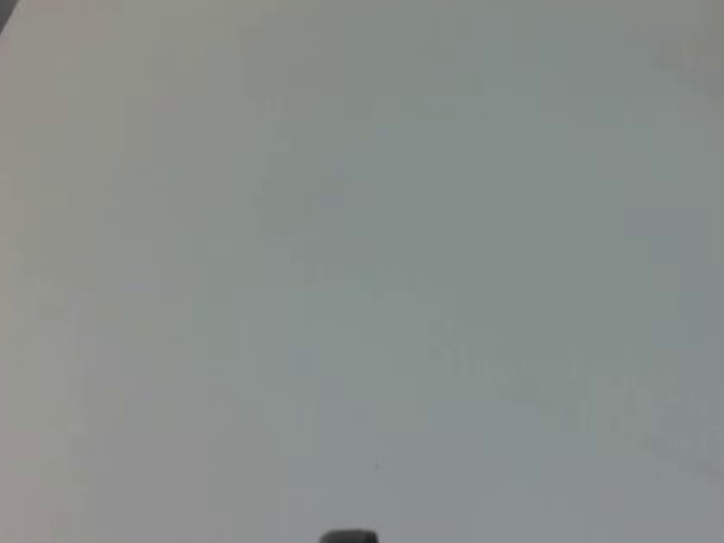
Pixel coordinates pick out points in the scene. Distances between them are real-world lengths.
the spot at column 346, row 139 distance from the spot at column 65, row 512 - 10.0 inches.
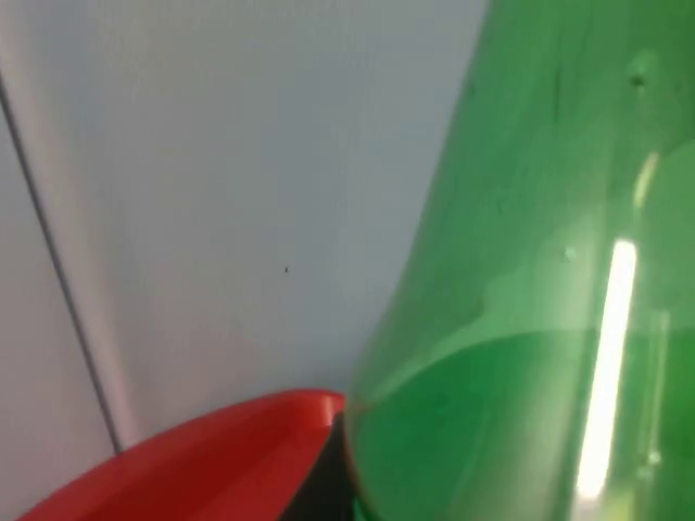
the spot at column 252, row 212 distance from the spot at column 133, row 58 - 3.4 inches.
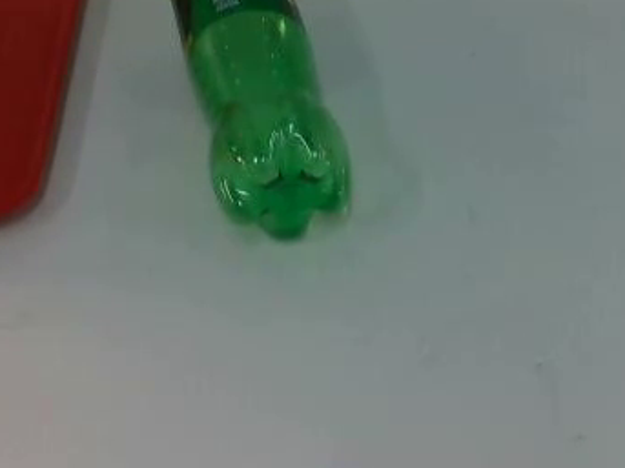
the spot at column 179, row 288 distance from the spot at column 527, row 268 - 6.0 inches.
